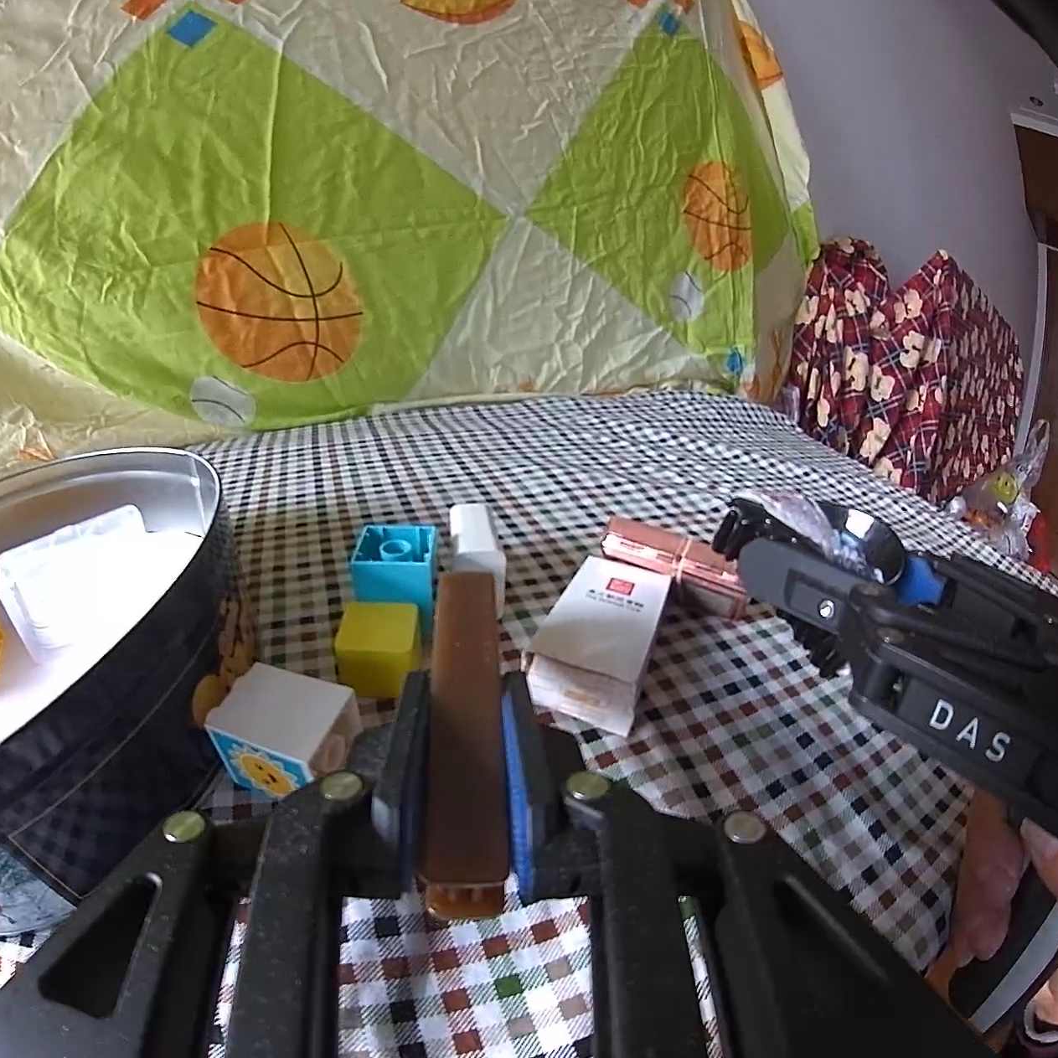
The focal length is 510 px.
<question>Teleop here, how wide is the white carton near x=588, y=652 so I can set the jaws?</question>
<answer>41 millimetres</answer>
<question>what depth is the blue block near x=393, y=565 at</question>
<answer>194 millimetres</answer>
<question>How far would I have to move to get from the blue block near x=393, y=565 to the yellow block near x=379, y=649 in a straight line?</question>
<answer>33 millimetres</answer>
